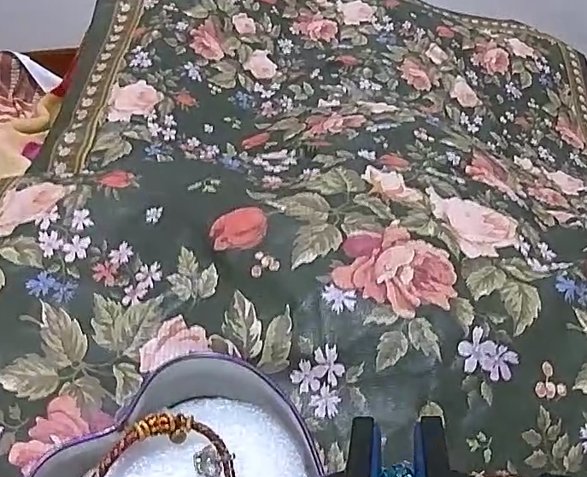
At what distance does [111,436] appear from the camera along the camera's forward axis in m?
0.15

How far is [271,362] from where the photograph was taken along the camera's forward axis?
0.679 feet

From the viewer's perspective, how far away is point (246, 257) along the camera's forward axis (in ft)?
0.77

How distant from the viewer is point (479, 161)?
40.5cm

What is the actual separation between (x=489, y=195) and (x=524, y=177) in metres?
0.24

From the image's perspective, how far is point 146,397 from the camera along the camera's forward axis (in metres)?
0.16

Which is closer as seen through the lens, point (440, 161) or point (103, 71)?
point (440, 161)

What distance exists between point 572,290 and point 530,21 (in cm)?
143.4

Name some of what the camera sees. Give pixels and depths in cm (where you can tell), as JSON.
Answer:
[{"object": "red-and-gold cord bracelet", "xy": [161, 435]}, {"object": "floral bedspread", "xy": [399, 178], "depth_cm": 29.6}]

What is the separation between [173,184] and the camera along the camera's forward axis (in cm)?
27.6

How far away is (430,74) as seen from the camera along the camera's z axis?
1.981 ft

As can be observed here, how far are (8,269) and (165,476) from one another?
137 millimetres

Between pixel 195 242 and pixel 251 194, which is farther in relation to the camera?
pixel 251 194

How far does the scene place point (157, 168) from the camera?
28.7cm

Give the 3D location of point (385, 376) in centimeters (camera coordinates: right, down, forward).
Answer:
(3.6, 5.4, 20.0)

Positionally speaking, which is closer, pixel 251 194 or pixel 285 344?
pixel 285 344

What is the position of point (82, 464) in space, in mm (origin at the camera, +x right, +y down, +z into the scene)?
(-70, 67, 145)

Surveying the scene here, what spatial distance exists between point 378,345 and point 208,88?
1.258 ft
